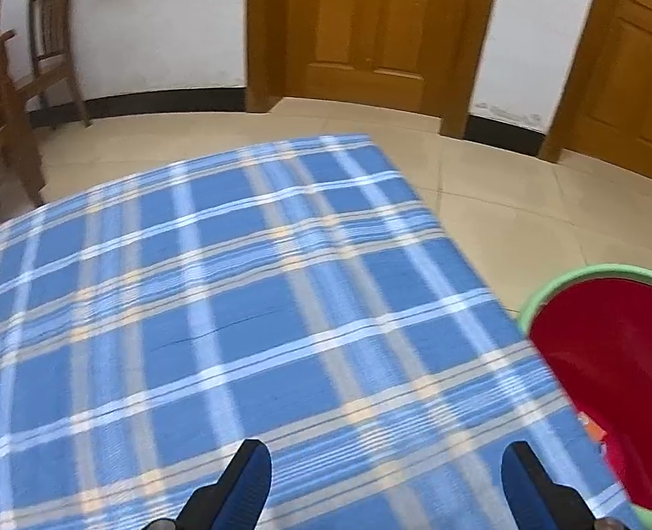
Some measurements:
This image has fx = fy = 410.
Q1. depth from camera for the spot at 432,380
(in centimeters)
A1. approximately 21.2 cm

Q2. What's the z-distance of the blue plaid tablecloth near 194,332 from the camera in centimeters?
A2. approximately 23.9 cm

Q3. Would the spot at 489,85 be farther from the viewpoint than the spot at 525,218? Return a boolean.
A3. true

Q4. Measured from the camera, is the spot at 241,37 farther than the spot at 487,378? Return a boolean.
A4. true

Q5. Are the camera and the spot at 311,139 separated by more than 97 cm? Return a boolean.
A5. false

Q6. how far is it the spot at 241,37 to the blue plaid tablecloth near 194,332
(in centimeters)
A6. approximately 177.5 cm

